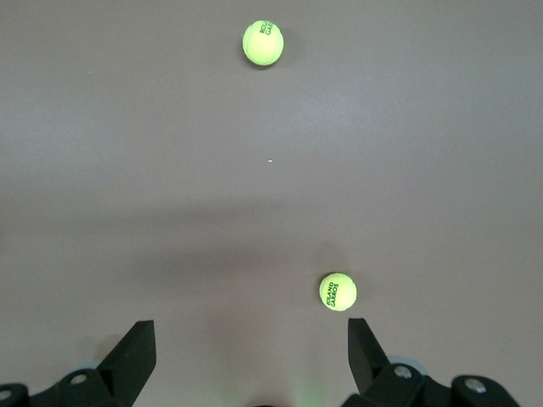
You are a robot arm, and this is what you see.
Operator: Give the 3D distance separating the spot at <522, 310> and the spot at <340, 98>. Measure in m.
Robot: ~0.556 m
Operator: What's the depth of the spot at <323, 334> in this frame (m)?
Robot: ~0.669 m
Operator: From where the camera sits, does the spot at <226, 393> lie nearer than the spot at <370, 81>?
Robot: no
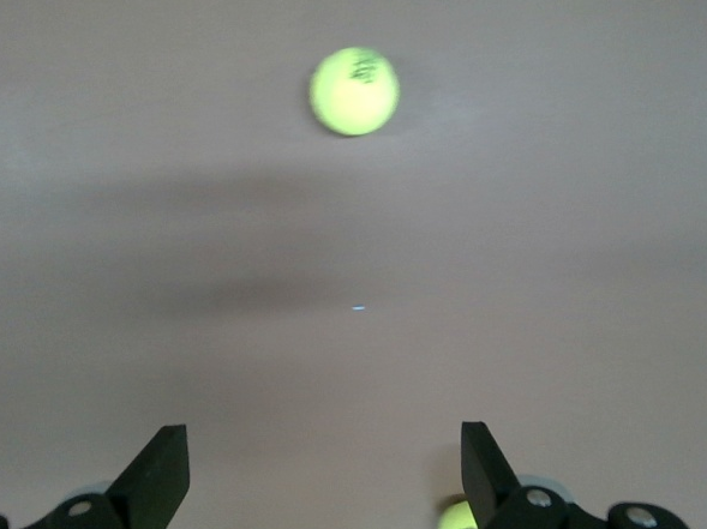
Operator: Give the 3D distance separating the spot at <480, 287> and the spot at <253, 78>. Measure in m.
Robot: ~0.287 m
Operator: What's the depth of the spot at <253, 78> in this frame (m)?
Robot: ~0.405 m
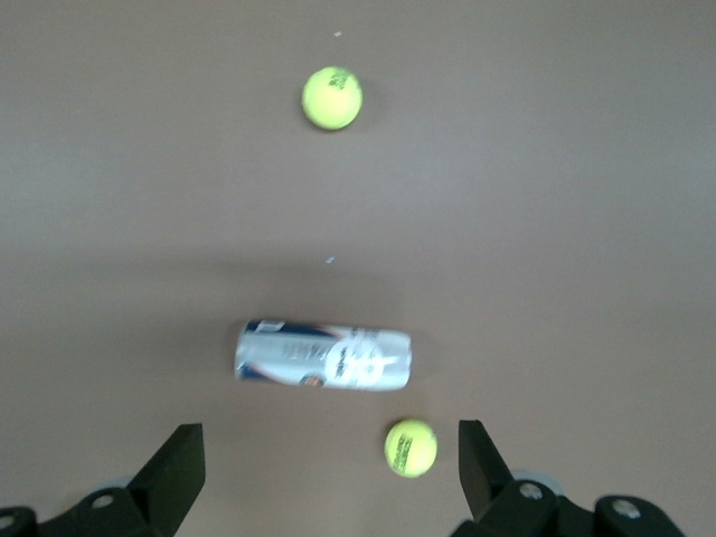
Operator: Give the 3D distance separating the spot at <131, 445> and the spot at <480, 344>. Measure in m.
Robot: ~0.510 m
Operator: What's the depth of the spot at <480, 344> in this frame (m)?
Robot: ~0.602 m
